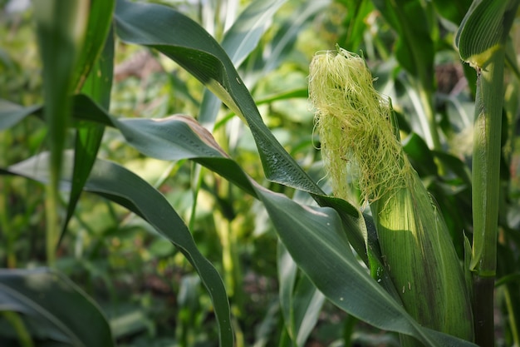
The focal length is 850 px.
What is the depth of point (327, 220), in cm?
60.0
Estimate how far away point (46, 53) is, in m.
0.387
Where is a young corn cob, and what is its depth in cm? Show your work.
Location: (389, 192)
Edge pixels: (321, 55), (461, 337)
Size in pixels = sqrt((461 - 321)^2 + (337 - 55)^2) = 315 px
True size: about 23.1 cm
Distance from the camera = focal length * true size / size in pixels = 850 * 23.1 / 315 = 62.3 cm
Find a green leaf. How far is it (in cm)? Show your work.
Location: (103, 97)
Edge pixels: (60, 239), (105, 2)
Size in pixels = sqrt((105 - 60)^2 + (239 - 2)^2) = 241 px
True size: about 17.3 cm
Distance from the camera = focal length * true size / size in pixels = 850 * 17.3 / 241 = 61.0 cm
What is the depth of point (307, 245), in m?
0.579
